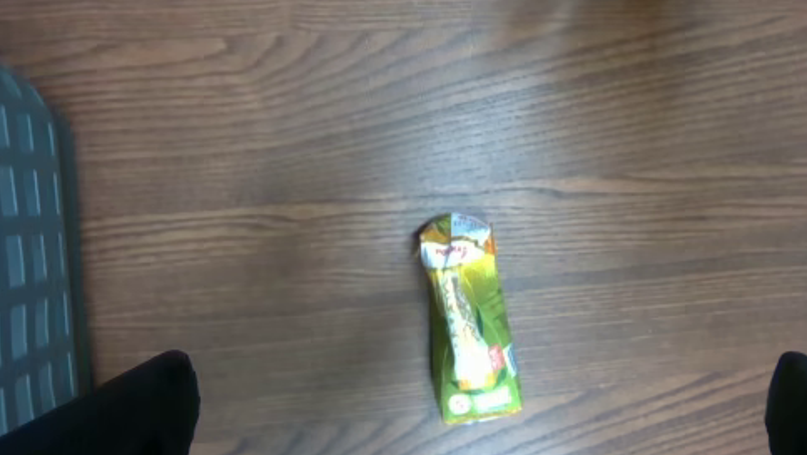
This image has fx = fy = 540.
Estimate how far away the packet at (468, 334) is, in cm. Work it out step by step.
Actual size ≈ 14.3 cm
Endpoints: (447, 213), (483, 420)
Size in pixels = √((483 - 447)² + (420 - 213)²) = 210 px
Distance from the camera = focal length × actual size / size in pixels = 540 × 14.3 / 210 = 36.8 cm
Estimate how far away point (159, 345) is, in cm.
37.5
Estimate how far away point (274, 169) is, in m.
0.389
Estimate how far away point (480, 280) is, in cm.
36.2
